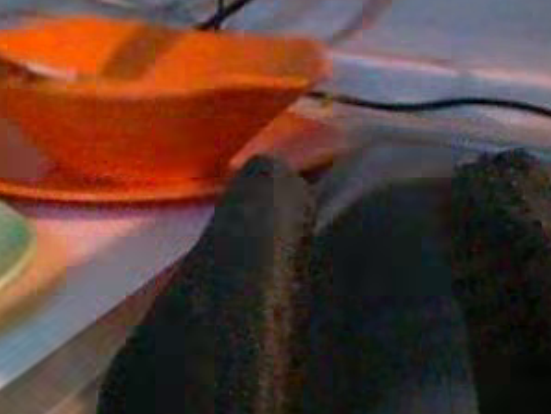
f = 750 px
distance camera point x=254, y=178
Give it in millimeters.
approximately 92 mm
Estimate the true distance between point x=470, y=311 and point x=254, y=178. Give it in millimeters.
approximately 32 mm
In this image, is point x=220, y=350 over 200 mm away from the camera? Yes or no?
no
